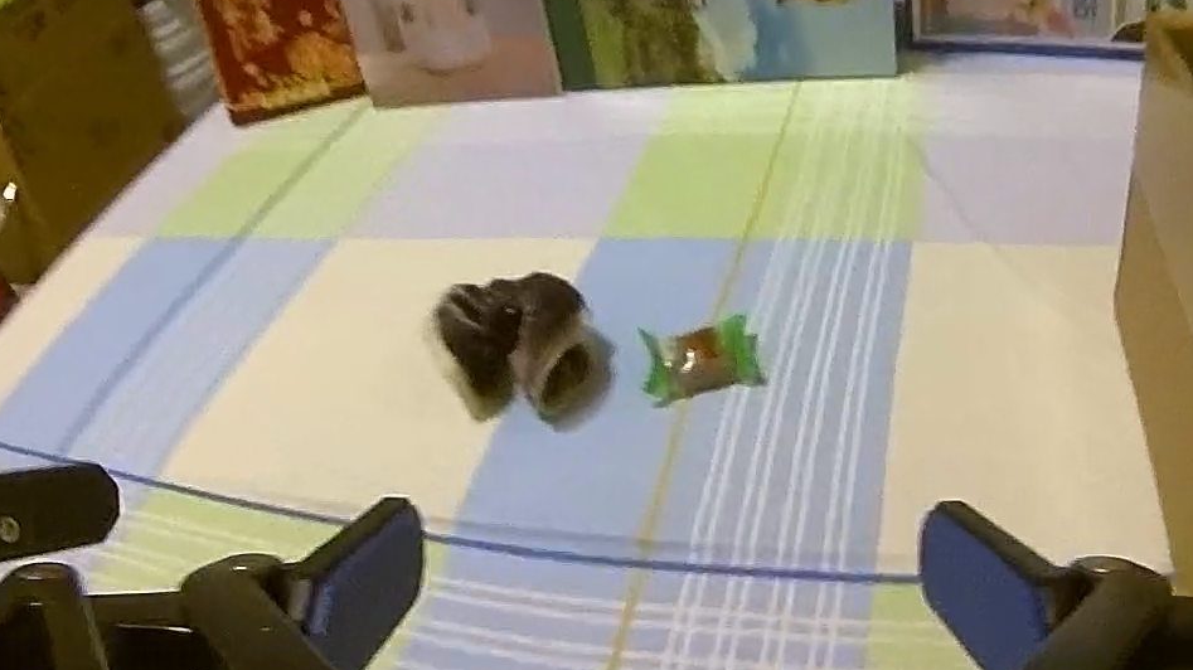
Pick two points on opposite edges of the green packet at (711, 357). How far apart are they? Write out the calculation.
Physical size ≈ 4.1 cm
Opposite edges: (649, 369), (757, 350)
Size in the image = √((757 − 649)² + (369 − 350)²) = 110 px
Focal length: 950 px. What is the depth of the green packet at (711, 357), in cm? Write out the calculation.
Depth = focal length × physical size ÷ size in the image = 950 × 4.1 ÷ 110 = 35.4 cm
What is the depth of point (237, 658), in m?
0.07
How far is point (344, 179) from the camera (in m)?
0.52
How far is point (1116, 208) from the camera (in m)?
0.40
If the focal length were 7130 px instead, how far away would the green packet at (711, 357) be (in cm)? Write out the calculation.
Depth = focal length × physical size ÷ size in the image = 7130 × 4.1 ÷ 110 = 265.8 cm
